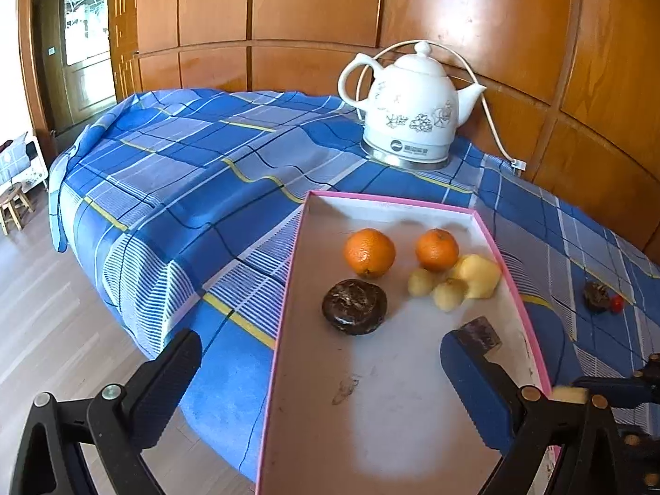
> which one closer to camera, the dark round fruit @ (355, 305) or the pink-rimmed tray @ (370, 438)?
The pink-rimmed tray
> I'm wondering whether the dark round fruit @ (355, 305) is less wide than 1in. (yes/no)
No
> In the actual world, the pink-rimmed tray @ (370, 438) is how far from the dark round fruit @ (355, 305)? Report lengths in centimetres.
About 9.1cm
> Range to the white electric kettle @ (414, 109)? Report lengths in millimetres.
About 357mm
